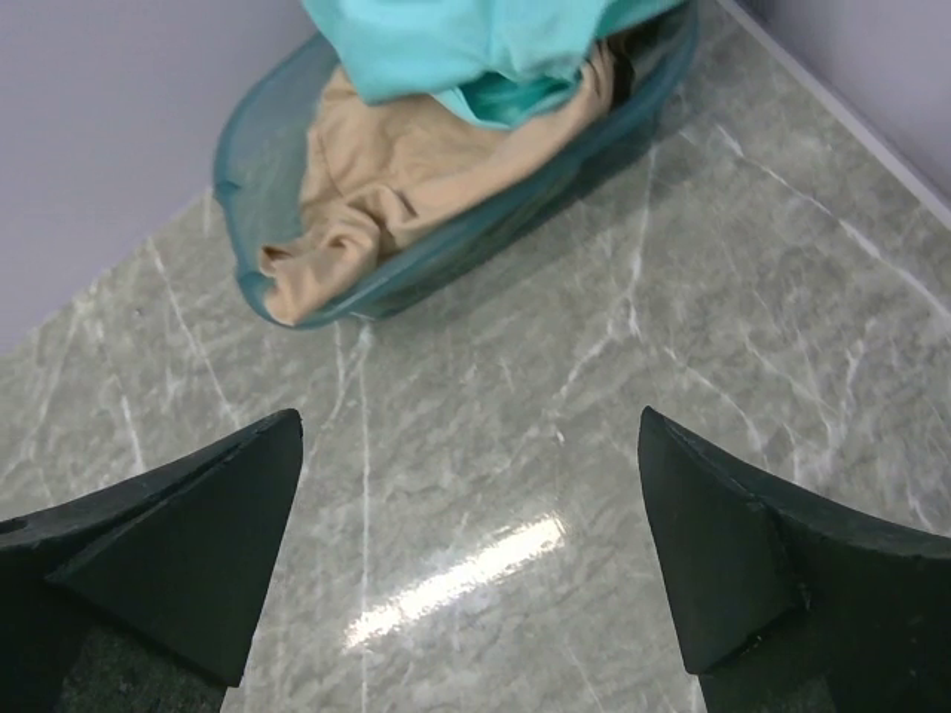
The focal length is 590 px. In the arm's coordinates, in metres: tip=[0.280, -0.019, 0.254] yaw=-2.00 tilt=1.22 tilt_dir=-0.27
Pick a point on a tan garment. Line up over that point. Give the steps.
Tan garment: at (397, 167)
Going straight down, the gripper lands at: (646, 495)
Error right in the image: about -0.170 m
Error up in the image: about 0.263 m
Image right, in the arm's axes = (cos(yaw), sin(yaw)) = (cos(-2.00), sin(-2.00)) = (-0.416, -0.909)
Image up, in the arm's axes = (-sin(yaw), cos(yaw)) = (0.909, -0.416)
Move = error right * image right + error up * image up = -0.170 * (-0.416, -0.909) + 0.263 * (0.909, -0.416) = (0.310, 0.045) m
New position = tip + move = (0.280, -0.019) + (0.310, 0.045) = (0.590, 0.026) m
Distance to move = sqrt(0.310^2 + 0.045^2) = 0.313 m
Lined up to begin with (within 0.02 m)? 0.313 >= 0.02, so no
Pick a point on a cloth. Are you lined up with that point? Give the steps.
Cloth: at (500, 63)
Going straight down, the gripper lands at: (646, 495)
Error right in the image: about -0.043 m
Error up in the image: about 0.244 m
Image right, in the arm's axes = (cos(yaw), sin(yaw)) = (cos(-2.00), sin(-2.00)) = (-0.416, -0.909)
Image up, in the arm's axes = (-sin(yaw), cos(yaw)) = (0.909, -0.416)
Move = error right * image right + error up * image up = -0.043 * (-0.416, -0.909) + 0.244 * (0.909, -0.416) = (0.240, -0.062) m
New position = tip + move = (0.280, -0.019) + (0.240, -0.062) = (0.520, -0.081) m
Distance to move = sqrt(0.240^2 + (-0.062)^2) = 0.248 m
Lined up (within 0.02 m)? 0.248 >= 0.02, so no
